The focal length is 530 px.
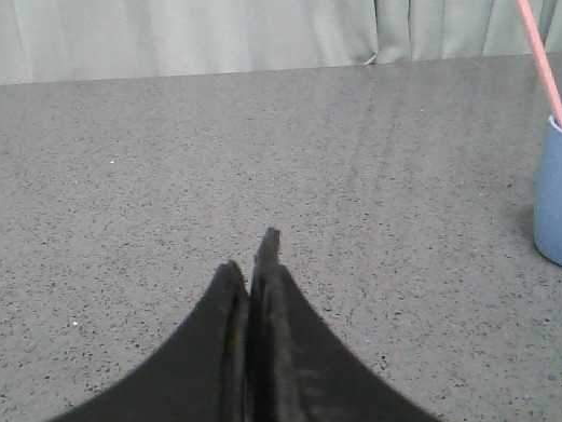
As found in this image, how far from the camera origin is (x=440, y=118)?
2.154 feet

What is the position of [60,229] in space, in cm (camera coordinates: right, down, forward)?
(-18.9, 1.6, 45.1)

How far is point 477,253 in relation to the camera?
42.6cm

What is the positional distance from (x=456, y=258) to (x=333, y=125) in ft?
0.879

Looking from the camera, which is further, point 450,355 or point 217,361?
point 450,355

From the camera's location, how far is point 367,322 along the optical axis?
36.2 cm

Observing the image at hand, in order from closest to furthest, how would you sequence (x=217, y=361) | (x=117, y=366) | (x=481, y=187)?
(x=217, y=361)
(x=117, y=366)
(x=481, y=187)

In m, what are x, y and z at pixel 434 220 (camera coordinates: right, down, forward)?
(0.132, 0.008, 0.464)

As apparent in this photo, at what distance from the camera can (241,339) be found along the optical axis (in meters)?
0.095

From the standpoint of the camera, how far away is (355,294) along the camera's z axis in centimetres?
38.5

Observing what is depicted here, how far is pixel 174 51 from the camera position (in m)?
0.779

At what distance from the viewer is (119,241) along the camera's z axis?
43.6cm

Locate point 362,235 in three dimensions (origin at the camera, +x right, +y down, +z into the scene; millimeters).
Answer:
(68, 20, 446)

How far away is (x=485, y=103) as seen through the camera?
27.43 inches

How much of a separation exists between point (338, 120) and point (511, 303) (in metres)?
0.336

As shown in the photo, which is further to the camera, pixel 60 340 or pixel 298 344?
pixel 60 340

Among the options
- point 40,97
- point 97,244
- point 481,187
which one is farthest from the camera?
point 40,97

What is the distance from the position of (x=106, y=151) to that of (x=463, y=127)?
0.413 meters

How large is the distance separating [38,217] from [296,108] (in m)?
0.350

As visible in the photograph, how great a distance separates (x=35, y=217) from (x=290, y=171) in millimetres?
246

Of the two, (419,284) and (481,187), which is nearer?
(419,284)

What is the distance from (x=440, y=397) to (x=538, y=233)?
0.176m

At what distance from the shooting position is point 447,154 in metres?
0.572
